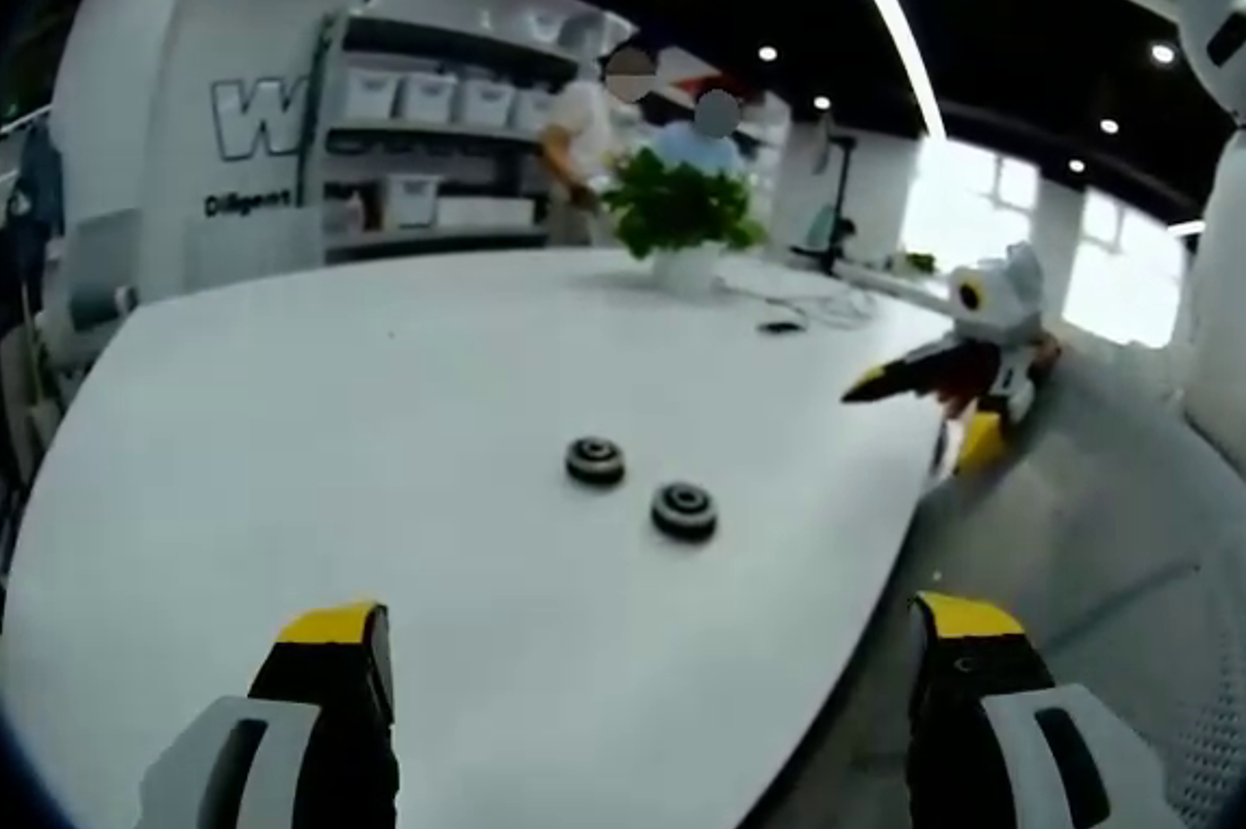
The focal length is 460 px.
**With scissors working up from the picture's bottom, which of the plant at pixel (665, 207) or the small metal wheel at pixel (684, 511) do they reach first?**
The small metal wheel.

**Assuming they are the same real size, which would fill more of this camera's frame, the plant at pixel (665, 207) or the small metal wheel at pixel (684, 511)?**
The small metal wheel.

**Suppose you skip the plant at pixel (665, 207) except when it is nearer the camera than the small metal wheel at pixel (684, 511). Do you skip the plant at pixel (665, 207)?**
Yes.

